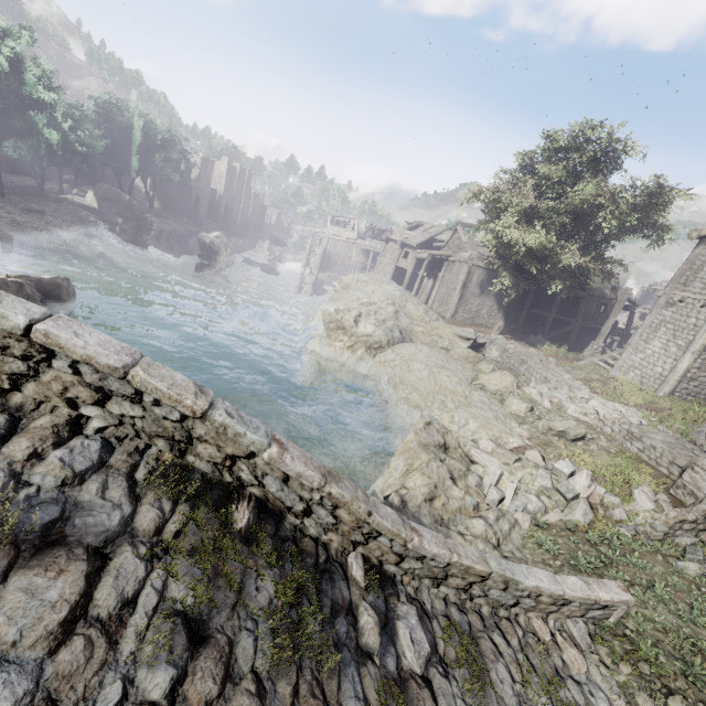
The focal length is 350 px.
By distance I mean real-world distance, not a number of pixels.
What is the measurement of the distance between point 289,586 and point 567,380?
16208mm

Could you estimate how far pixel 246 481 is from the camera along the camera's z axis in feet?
11.9

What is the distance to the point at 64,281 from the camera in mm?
12695

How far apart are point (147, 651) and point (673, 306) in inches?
878

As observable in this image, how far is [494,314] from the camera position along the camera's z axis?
31.0 m

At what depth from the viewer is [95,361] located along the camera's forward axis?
2889mm

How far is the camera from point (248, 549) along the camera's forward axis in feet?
10.5

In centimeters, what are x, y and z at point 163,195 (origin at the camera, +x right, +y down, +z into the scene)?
(-3135, -2605, 5850)

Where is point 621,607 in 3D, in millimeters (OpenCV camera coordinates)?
(4239, 4012, 5570)

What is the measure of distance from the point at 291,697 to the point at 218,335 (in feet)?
56.6

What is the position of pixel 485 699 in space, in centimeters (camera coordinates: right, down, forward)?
(140, 365, 372)

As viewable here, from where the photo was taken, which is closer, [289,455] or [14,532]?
[14,532]

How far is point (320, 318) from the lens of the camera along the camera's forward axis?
898 inches

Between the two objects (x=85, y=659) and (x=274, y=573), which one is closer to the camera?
(x=85, y=659)

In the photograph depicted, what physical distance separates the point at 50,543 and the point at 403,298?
2693 centimetres

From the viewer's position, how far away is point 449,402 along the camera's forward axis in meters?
11.4

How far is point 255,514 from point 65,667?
1.69 m

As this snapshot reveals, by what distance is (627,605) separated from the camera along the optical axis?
552cm

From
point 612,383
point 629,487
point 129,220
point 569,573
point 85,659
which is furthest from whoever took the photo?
point 129,220

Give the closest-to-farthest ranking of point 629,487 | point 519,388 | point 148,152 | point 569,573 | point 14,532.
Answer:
1. point 14,532
2. point 569,573
3. point 629,487
4. point 519,388
5. point 148,152

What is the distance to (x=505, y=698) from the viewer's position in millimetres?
3986

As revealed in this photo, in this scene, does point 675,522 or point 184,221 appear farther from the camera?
point 184,221

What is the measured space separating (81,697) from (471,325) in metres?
29.4
